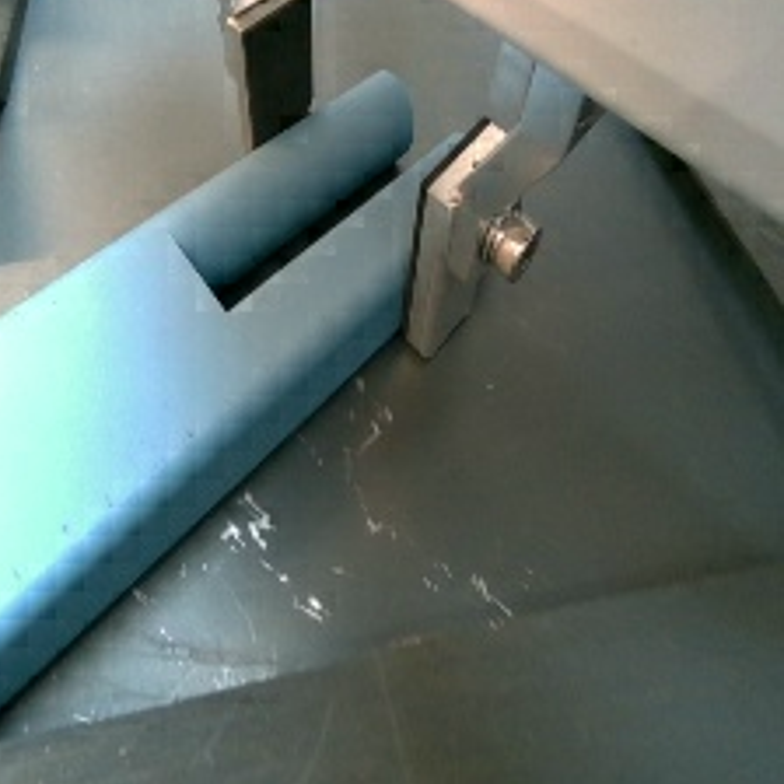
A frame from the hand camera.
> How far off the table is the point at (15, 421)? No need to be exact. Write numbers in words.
two centimetres
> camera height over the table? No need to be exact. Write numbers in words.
eleven centimetres
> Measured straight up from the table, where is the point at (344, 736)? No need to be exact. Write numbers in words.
two centimetres
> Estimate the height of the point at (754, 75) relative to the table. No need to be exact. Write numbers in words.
eight centimetres
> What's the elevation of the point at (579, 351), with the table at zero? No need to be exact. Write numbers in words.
zero centimetres
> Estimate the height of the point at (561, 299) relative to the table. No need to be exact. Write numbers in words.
zero centimetres
